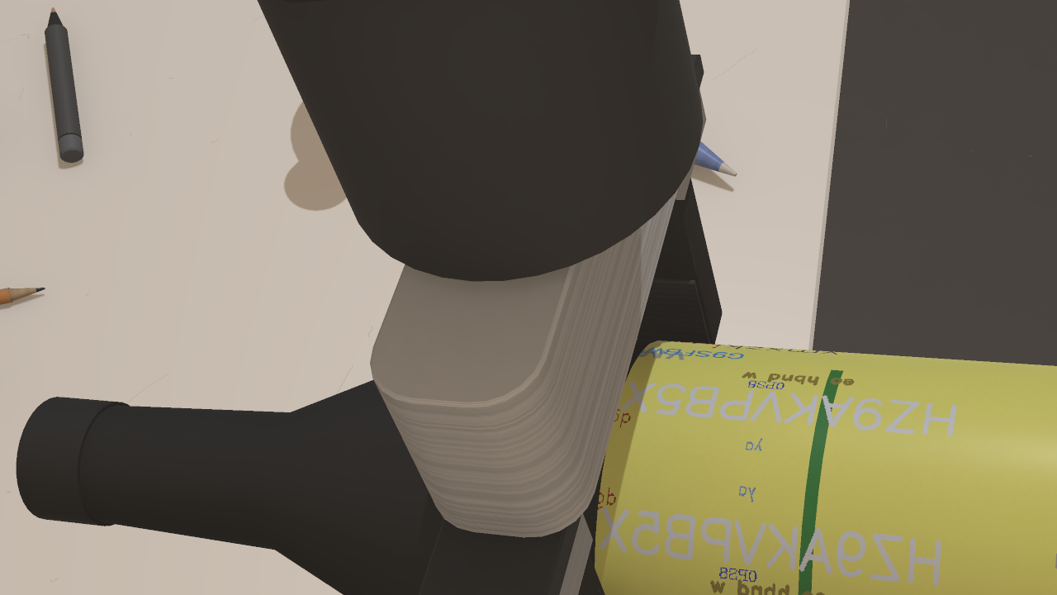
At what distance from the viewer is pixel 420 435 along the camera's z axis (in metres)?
0.27

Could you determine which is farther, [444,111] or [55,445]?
[55,445]

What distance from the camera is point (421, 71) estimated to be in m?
0.24

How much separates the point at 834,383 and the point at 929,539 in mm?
38

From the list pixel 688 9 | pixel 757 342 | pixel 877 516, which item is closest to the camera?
pixel 877 516

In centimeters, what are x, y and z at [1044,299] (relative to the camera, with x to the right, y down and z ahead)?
(49.4, 0.2, 166.8)

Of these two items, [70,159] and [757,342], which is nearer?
[757,342]

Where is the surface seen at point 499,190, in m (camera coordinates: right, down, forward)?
(-0.004, -0.016, 0.255)

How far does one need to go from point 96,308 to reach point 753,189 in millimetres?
335

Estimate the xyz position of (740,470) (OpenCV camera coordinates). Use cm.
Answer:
(4.1, 3.3, 33.4)

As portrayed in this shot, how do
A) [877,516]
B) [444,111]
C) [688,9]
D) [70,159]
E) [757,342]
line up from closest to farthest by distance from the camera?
[444,111] < [877,516] < [757,342] < [70,159] < [688,9]

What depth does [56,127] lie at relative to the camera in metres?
0.91

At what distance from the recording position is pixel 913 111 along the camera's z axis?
1.80 m

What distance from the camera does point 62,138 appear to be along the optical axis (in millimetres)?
903

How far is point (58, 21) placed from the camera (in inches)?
37.47

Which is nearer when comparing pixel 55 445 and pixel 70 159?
pixel 55 445

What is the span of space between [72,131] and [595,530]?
63.2cm

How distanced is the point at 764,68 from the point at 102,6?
368 mm

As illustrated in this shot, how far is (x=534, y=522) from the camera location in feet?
0.93

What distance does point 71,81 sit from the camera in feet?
3.04

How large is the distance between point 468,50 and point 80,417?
0.21 metres

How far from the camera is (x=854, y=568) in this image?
1.059 feet
